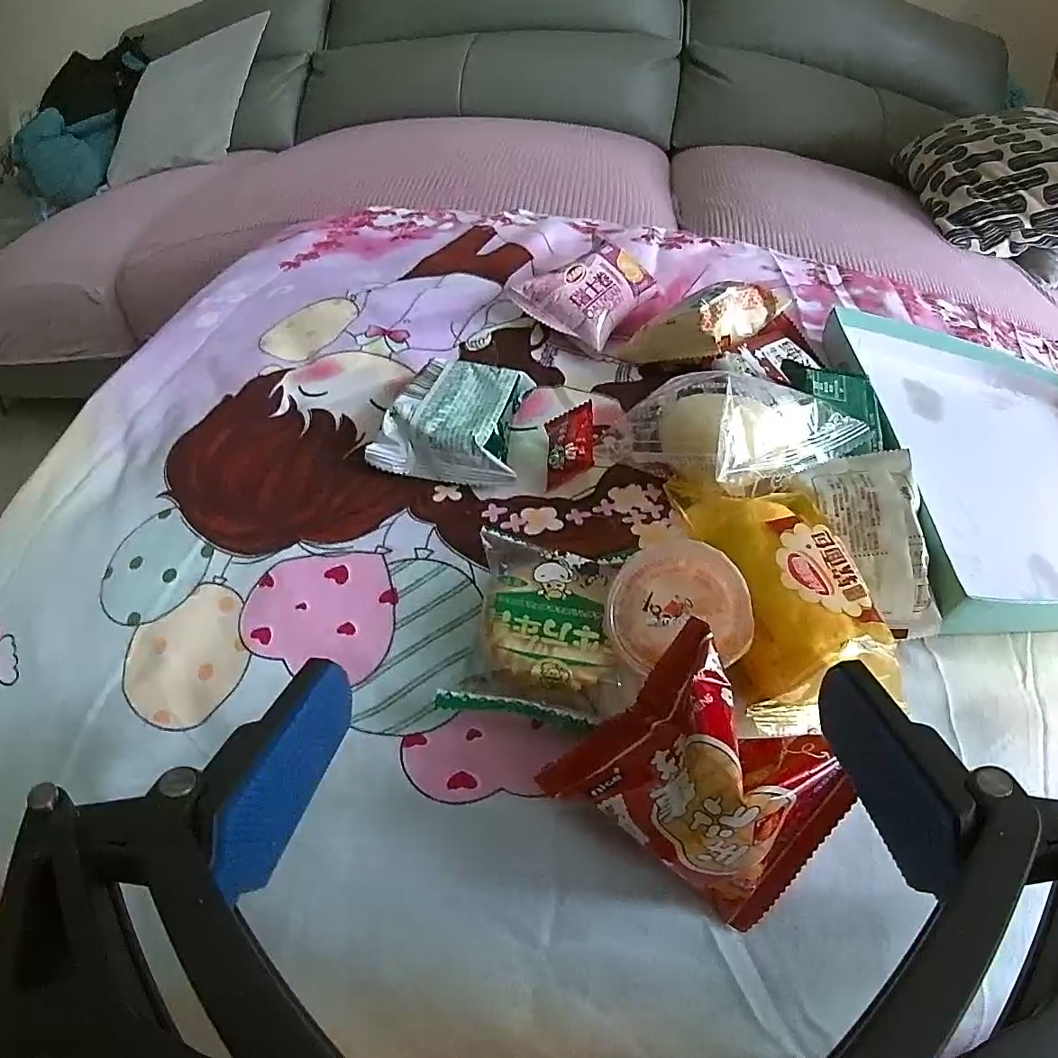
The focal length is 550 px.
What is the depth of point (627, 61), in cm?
79.5
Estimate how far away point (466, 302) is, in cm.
32.5
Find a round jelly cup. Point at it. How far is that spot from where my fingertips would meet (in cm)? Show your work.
Where the fingertips would meet: at (581, 651), depth ≈ 13.1 cm
Round jelly cup: at (673, 608), depth ≈ 17.5 cm
Ahead = object depth - fingertip depth = 17.5 - 13.1 = 4.4 cm
Right of the fingertips ≈ 3.0 cm
Down from the fingertips ≈ -0.2 cm
Distance = √(ahead² + right² + down²) = √(4.4² + 3.0² + (-0.2)²) = 5.3 cm
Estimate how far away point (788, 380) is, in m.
0.27
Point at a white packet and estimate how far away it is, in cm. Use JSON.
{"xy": [876, 527], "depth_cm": 20.8}
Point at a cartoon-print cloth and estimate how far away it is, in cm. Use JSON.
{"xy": [133, 572], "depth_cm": 18.1}
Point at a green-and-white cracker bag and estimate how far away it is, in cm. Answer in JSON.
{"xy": [544, 634], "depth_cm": 17.7}
